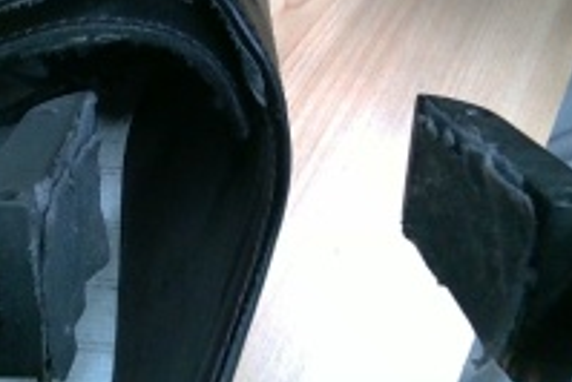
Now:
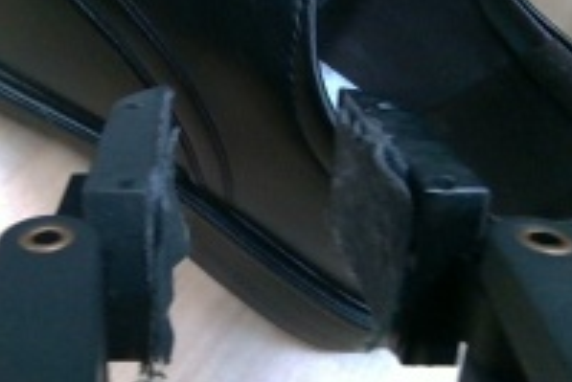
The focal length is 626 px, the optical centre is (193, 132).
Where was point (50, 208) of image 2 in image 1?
out of view
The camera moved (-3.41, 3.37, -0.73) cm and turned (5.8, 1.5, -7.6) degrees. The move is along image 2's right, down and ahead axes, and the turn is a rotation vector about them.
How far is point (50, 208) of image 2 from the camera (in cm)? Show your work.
In image 1: out of view, so can't triangulate
Depth by eye ≈ 17.6 cm
